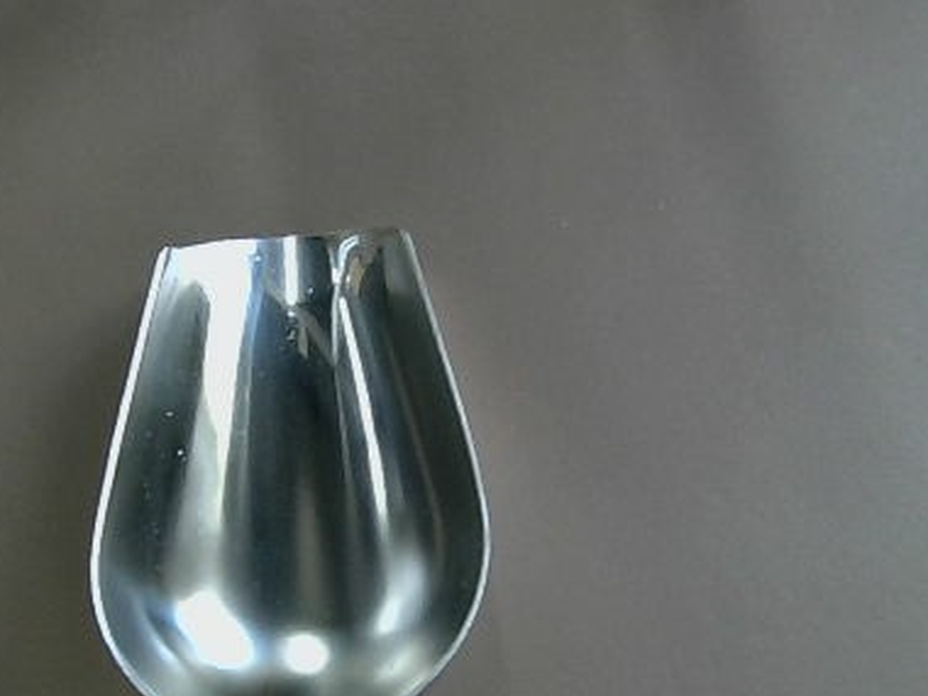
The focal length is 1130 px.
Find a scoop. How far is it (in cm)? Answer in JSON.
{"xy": [291, 531], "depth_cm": 29.3}
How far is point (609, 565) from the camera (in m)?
0.305
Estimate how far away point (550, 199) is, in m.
0.325
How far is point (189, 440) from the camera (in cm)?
29.7
